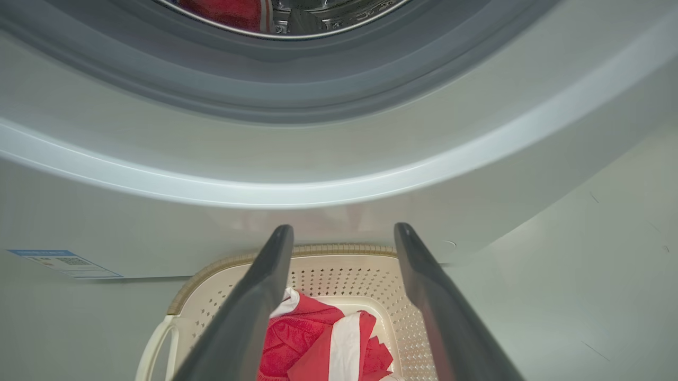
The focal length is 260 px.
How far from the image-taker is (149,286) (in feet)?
1.115

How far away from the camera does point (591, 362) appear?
367mm

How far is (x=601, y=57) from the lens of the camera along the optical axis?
0.430ft

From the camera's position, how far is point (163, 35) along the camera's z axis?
0.433 feet

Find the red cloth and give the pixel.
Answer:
[222, 8]

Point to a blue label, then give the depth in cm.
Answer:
(64,263), 25.9 cm

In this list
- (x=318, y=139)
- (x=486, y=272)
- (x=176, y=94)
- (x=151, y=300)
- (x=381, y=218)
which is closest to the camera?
(x=176, y=94)

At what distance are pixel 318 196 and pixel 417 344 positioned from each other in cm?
20.6

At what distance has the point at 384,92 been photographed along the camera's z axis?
0.480ft

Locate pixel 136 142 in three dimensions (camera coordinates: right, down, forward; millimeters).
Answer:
(-125, -28, 157)

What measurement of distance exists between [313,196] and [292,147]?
0.045 m

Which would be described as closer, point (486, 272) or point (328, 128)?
point (328, 128)

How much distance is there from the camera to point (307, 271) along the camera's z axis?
0.961ft

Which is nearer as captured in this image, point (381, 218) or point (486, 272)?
point (381, 218)

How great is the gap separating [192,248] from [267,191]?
4.70 inches

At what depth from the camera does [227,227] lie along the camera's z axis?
0.225 metres

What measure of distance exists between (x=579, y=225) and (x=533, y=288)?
0.220m

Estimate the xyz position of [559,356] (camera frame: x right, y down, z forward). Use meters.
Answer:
(0.328, 0.251, 0.366)

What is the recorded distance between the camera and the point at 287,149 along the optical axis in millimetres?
178
